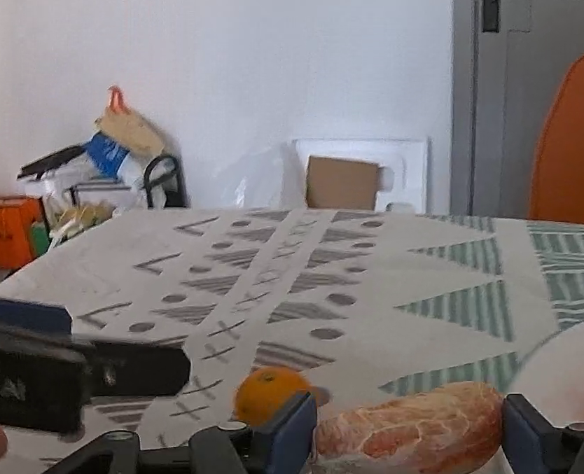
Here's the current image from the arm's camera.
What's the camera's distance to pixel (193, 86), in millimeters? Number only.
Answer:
1827
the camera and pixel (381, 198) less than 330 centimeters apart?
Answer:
Yes
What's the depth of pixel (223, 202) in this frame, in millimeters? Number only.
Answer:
1728
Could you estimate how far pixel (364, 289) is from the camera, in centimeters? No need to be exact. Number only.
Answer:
35
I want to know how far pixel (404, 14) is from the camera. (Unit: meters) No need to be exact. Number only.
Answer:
1.49
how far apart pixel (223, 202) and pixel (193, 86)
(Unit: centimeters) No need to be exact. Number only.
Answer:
46
